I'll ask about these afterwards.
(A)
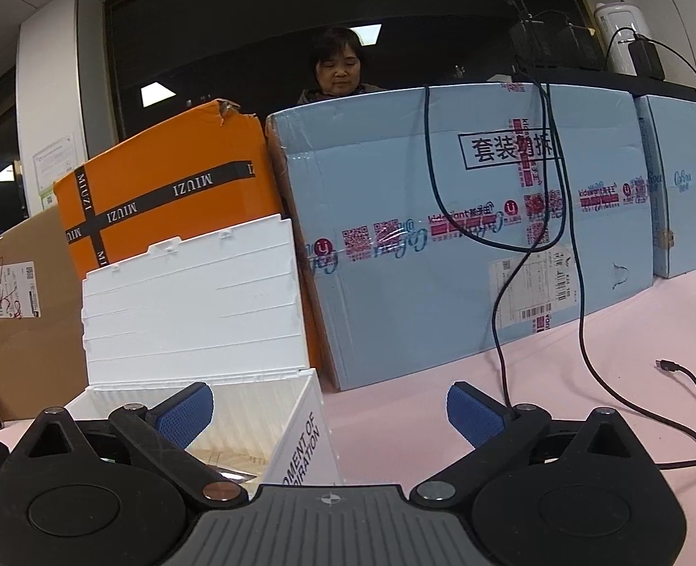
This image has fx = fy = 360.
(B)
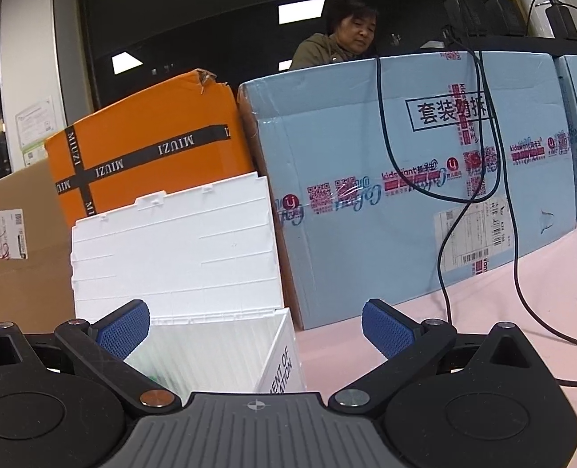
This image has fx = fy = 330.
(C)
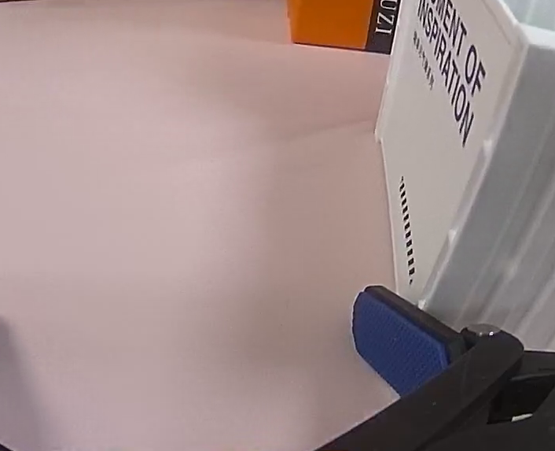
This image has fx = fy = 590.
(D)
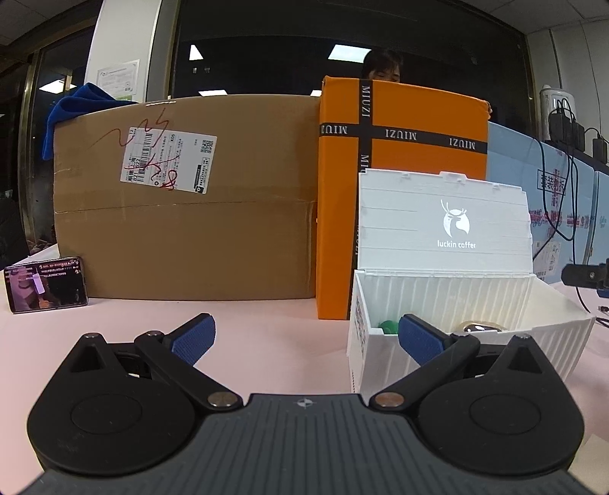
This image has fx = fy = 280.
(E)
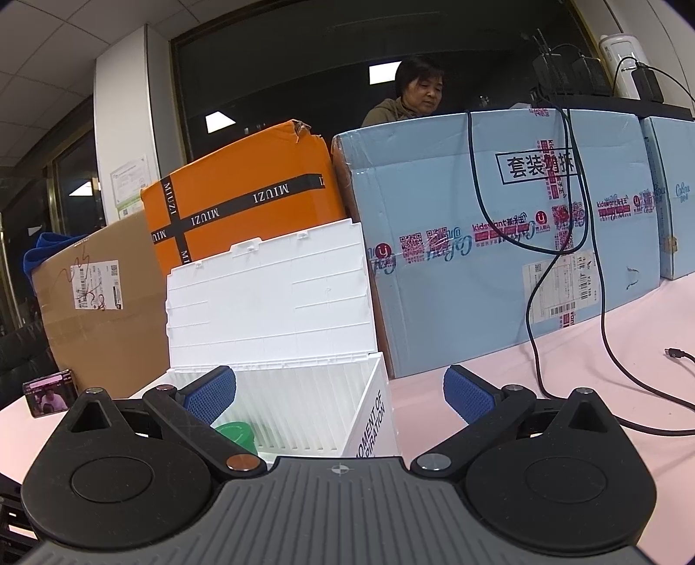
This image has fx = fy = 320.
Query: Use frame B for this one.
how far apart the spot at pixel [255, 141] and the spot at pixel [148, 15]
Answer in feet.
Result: approximately 9.5 feet
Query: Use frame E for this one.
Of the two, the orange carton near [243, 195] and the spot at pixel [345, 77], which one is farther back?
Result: the spot at pixel [345, 77]
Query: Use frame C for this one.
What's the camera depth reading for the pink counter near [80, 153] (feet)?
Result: approximately 0.7 feet
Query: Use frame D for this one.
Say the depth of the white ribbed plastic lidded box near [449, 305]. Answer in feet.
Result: approximately 0.8 feet
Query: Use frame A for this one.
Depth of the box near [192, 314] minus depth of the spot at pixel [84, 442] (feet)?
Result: approximately 0.6 feet
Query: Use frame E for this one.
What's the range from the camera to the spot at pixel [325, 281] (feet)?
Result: approximately 0.8 feet
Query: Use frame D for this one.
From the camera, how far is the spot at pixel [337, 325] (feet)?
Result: approximately 1.1 feet
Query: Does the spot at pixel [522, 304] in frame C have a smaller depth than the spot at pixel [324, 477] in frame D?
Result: no
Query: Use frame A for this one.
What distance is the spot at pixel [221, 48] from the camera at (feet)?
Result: approximately 8.3 feet
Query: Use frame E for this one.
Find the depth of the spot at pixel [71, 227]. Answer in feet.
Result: approximately 7.5 feet
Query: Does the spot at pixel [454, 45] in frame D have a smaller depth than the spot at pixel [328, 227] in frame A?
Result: no
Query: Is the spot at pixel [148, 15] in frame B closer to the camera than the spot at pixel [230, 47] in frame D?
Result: yes
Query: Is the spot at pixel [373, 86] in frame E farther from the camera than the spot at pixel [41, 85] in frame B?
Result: yes
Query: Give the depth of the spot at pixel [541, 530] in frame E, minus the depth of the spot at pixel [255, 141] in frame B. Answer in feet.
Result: -1.0 feet
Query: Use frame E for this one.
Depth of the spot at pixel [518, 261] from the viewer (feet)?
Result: approximately 1.1 feet
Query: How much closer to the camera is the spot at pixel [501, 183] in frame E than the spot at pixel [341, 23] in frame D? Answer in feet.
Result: 6.8 feet
